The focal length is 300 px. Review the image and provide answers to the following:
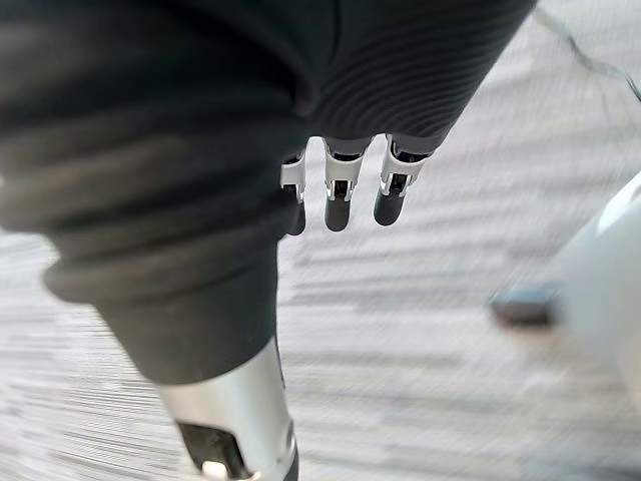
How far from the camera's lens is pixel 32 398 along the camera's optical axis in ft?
3.152

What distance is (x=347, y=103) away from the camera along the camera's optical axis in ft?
0.260

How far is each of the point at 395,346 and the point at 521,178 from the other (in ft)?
1.146

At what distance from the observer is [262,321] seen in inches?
2.74

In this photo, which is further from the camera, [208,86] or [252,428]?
[252,428]

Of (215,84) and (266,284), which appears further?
(266,284)

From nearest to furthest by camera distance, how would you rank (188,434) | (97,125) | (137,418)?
(97,125)
(188,434)
(137,418)

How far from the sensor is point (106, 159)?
4.5cm

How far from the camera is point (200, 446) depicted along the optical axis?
0.064 m

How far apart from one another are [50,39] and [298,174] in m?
0.114

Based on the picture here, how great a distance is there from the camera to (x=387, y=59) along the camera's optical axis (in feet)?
0.215

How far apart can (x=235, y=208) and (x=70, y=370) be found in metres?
1.156

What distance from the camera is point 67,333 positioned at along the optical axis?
91.6 centimetres

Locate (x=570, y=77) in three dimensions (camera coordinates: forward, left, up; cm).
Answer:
(47.4, -41.0, 27.9)

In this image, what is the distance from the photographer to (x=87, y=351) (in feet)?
2.869

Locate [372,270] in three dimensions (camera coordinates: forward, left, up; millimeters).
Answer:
(571, -112, -33)

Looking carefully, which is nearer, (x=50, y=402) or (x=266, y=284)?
(x=266, y=284)

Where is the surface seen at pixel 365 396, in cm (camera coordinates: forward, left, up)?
(55.6, -9.6, -26.4)

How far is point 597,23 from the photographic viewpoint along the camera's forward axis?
0.464 meters

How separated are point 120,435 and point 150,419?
122 mm

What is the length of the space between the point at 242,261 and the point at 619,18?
0.734m

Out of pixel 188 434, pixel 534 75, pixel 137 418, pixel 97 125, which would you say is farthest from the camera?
pixel 137 418

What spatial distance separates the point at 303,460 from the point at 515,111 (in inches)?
29.06
